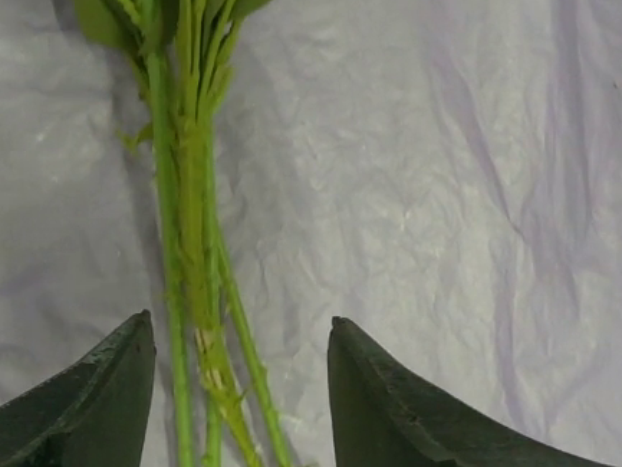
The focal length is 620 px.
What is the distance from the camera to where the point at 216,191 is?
0.667 ft

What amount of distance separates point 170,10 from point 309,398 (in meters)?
0.138

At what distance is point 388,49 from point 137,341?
15.2 centimetres

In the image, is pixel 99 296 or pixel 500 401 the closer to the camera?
pixel 99 296

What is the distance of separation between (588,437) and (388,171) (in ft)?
0.534

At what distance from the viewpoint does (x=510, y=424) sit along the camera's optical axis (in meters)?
0.268

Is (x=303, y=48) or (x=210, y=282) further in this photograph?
(x=303, y=48)

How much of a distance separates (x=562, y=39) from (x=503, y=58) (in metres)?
0.031

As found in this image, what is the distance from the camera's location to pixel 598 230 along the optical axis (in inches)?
11.05

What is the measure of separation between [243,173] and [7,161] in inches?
2.91

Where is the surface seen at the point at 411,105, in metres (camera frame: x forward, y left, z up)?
(0.233, -0.036, 0.046)

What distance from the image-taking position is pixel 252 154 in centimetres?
20.9

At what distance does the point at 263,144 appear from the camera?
0.211 meters

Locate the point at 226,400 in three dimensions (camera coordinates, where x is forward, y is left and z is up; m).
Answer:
(0.196, 0.028, -0.054)

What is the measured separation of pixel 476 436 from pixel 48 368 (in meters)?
0.142

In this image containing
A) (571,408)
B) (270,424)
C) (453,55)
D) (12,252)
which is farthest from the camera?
(571,408)

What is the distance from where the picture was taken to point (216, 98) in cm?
18.6

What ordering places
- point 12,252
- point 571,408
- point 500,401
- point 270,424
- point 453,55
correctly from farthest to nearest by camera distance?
point 571,408
point 500,401
point 453,55
point 270,424
point 12,252

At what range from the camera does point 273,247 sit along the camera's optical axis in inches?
8.39

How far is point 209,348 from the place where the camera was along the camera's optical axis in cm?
18.9

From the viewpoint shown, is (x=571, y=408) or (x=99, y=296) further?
(x=571, y=408)

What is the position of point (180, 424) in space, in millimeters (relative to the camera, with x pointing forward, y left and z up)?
(200, 43, -63)

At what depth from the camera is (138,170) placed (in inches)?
7.69
